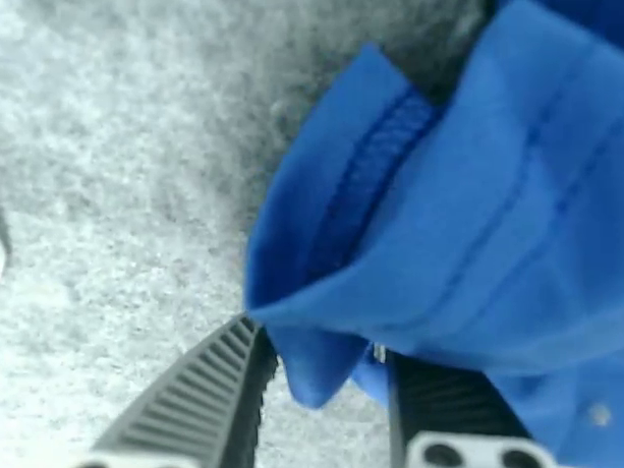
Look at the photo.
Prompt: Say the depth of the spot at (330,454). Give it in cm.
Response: The camera is separated from the spot at (330,454) by 18.2 centimetres.

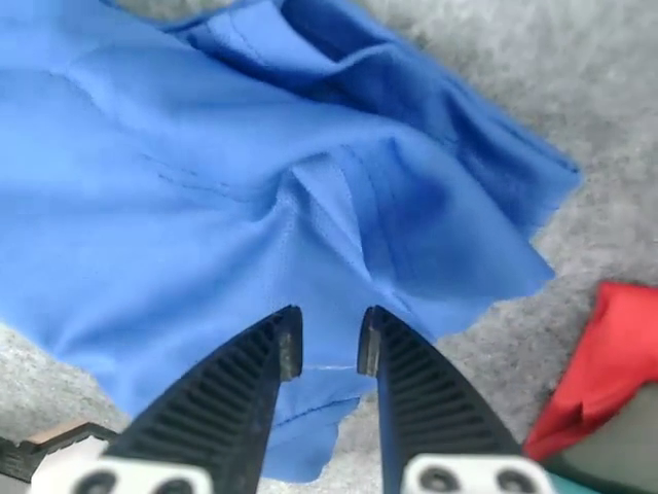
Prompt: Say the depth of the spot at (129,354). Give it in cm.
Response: The camera is separated from the spot at (129,354) by 18.3 centimetres.

